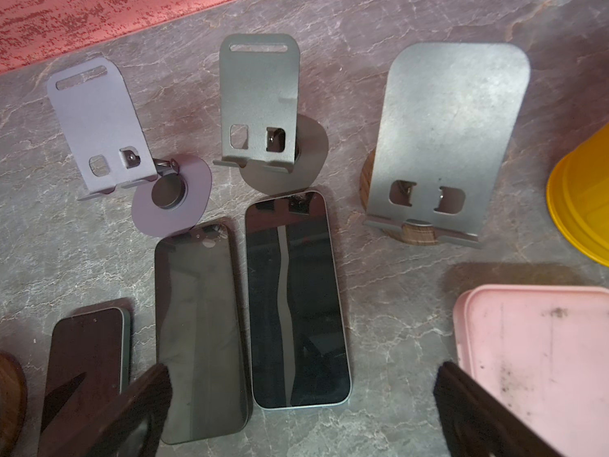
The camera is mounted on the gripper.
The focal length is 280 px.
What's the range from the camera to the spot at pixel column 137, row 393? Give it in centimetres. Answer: 8.0 centimetres.
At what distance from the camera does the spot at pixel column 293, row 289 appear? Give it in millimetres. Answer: 211 millimetres.
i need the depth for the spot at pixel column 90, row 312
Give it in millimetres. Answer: 245 millimetres.
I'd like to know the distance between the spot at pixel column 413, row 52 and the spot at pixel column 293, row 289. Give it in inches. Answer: 6.3 inches.
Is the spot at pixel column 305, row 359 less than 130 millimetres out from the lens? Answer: No.
